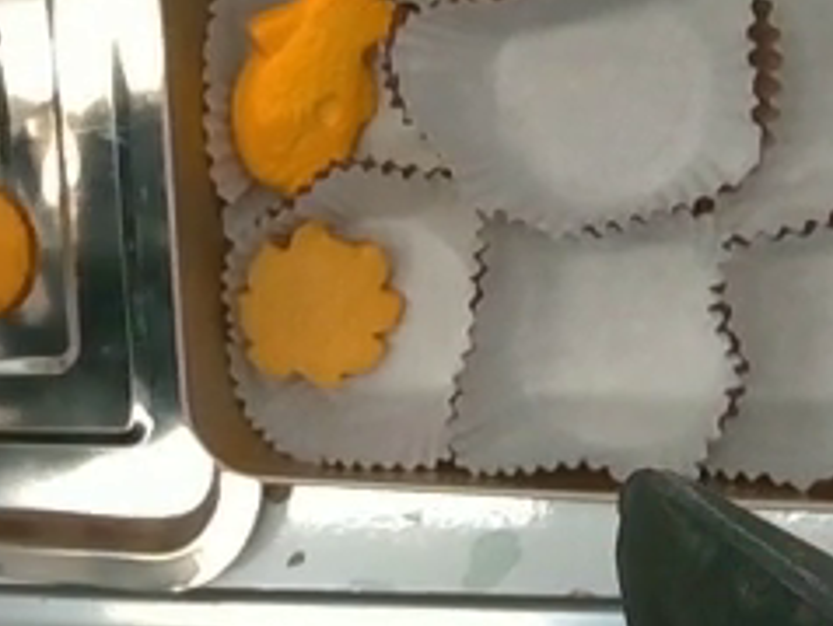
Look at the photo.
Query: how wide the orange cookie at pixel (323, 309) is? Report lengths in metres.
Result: 0.041
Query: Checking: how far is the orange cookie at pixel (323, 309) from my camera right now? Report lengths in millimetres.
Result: 360
